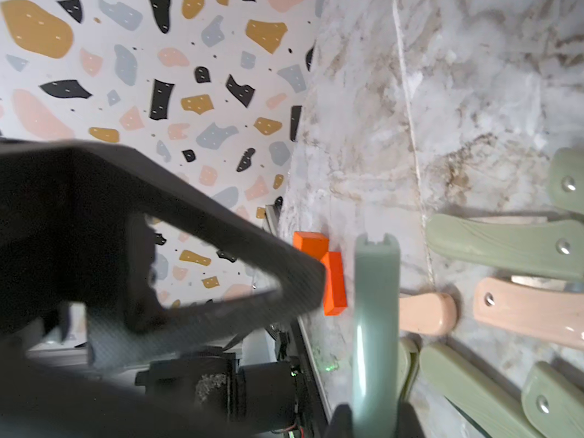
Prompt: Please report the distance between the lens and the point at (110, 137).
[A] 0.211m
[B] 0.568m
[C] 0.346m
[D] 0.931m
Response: B

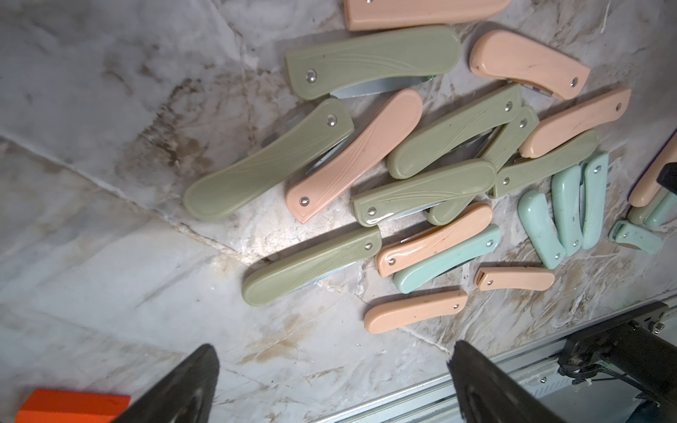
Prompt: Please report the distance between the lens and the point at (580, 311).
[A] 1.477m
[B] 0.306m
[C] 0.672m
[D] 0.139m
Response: B

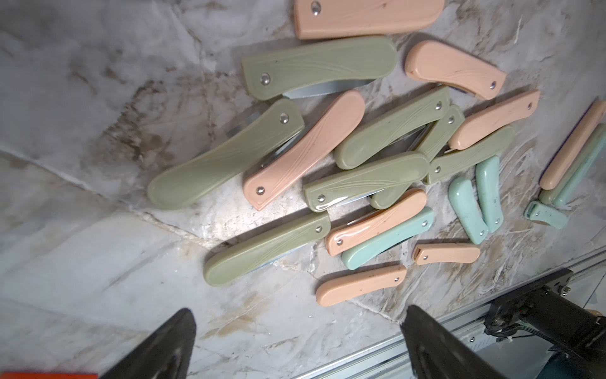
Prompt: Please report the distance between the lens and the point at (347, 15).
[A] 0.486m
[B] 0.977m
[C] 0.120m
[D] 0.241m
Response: C

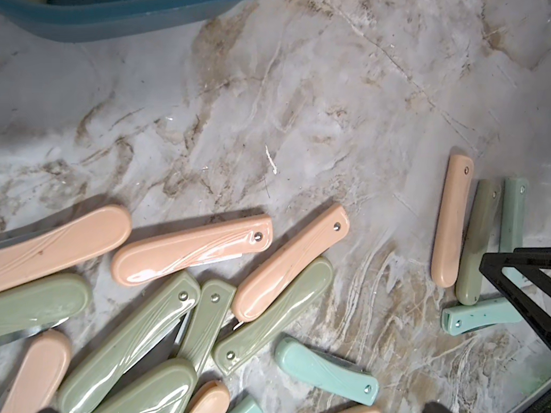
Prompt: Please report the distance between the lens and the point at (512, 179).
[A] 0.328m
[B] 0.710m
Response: A

